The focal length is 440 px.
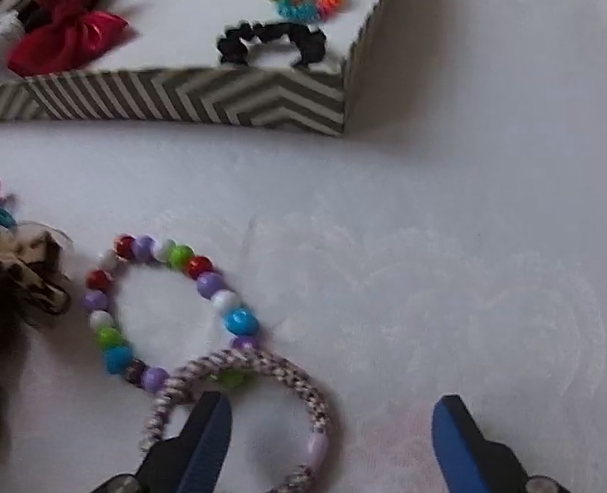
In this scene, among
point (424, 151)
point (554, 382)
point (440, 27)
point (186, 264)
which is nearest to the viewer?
point (554, 382)

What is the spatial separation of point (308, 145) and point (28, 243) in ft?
0.406

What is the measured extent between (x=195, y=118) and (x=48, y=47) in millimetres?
147

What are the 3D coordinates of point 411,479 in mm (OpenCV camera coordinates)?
(33, 71, 117)

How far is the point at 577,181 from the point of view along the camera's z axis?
16.2 centimetres

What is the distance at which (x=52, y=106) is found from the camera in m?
0.213

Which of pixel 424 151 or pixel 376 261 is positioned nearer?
pixel 376 261

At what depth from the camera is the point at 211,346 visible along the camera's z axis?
0.145 m

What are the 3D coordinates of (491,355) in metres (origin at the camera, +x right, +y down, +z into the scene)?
(0.063, 0.036, 0.132)

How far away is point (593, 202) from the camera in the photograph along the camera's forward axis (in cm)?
15.6

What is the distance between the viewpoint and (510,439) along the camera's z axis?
11.8 centimetres

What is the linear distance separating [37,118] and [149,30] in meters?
0.096

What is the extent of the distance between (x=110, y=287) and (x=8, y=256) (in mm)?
48

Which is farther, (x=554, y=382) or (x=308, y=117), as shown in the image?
(x=308, y=117)

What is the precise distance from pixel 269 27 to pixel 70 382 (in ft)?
0.645

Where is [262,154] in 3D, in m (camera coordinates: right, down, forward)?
(-0.018, -0.040, 0.186)

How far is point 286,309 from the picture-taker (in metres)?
0.149

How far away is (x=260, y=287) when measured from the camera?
0.155 meters

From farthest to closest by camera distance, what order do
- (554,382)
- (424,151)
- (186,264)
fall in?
(424,151) > (186,264) > (554,382)

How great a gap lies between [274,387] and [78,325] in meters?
0.086

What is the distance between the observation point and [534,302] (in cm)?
13.9

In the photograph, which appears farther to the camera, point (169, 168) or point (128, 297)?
point (169, 168)

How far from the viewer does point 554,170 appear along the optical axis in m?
0.166
